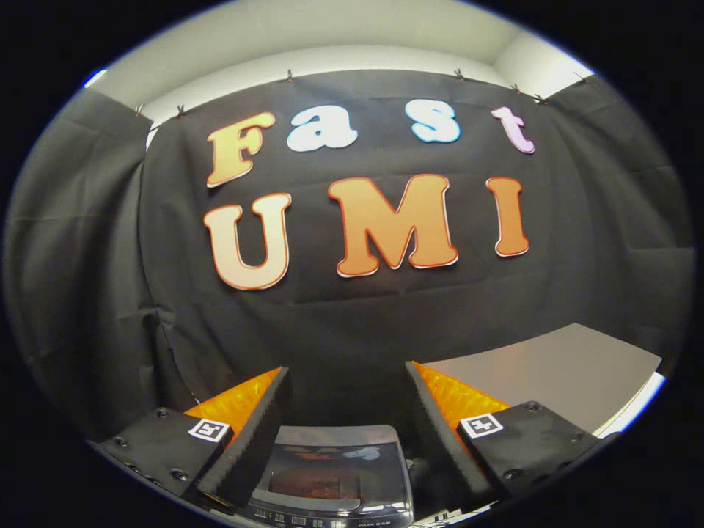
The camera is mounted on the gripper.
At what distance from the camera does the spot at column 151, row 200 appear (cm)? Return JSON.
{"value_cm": 66.6}
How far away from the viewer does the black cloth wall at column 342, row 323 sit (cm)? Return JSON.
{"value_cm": 71.2}
